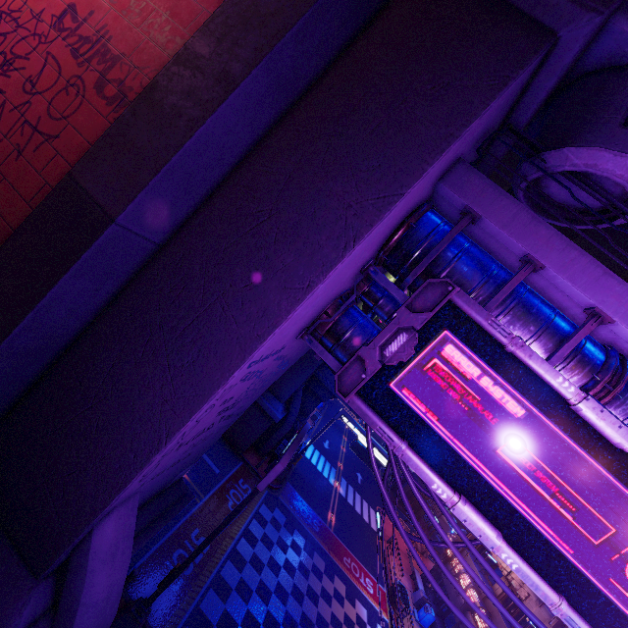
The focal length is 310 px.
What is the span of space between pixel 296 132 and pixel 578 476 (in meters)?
7.85

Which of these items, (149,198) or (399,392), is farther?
(399,392)

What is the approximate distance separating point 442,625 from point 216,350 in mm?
30688

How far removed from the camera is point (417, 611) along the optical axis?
2347cm

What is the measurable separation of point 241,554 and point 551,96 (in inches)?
837

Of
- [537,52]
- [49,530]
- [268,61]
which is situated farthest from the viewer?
[49,530]

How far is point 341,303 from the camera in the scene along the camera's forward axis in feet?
24.9

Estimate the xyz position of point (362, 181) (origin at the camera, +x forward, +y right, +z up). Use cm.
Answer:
(551, 85, 233)

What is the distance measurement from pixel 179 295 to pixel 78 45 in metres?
4.81

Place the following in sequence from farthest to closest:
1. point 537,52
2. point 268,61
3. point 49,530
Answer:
point 49,530, point 537,52, point 268,61

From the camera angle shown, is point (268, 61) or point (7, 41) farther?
point (7, 41)

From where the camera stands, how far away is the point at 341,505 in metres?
28.8

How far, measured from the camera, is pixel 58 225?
4.93 m

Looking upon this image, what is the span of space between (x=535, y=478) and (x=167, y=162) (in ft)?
26.7

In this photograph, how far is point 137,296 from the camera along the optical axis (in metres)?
5.91

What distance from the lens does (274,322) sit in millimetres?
5480

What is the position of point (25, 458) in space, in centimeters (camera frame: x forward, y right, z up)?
(591, -544, -273)

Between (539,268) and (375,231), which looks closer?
(375,231)

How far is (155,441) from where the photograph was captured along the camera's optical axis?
5.57 m

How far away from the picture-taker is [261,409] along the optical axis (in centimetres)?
2289

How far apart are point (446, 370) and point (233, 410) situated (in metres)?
5.31

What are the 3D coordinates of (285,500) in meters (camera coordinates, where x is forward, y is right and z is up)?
(22.55, -2.08, -13.42)

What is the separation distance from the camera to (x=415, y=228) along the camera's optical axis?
673 cm
